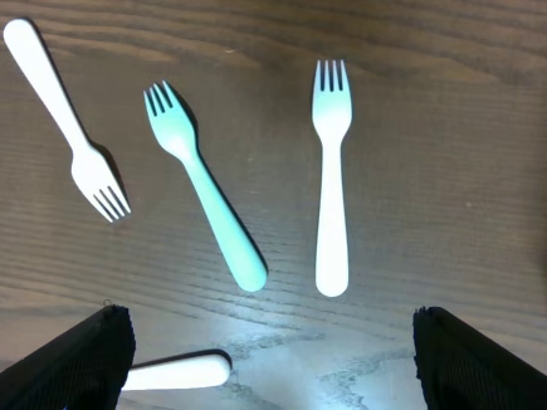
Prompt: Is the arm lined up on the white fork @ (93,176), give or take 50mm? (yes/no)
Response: No

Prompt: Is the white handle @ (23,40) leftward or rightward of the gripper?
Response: Left

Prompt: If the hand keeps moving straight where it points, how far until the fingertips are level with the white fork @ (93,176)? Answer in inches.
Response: 7.3in

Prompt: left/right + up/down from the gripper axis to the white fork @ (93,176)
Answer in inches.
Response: 4.8in to the left / 1.9in down

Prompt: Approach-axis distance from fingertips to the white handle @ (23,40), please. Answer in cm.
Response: 23.3cm

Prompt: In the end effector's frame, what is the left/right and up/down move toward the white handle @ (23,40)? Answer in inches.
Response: 6.9in to the left / 1.5in up

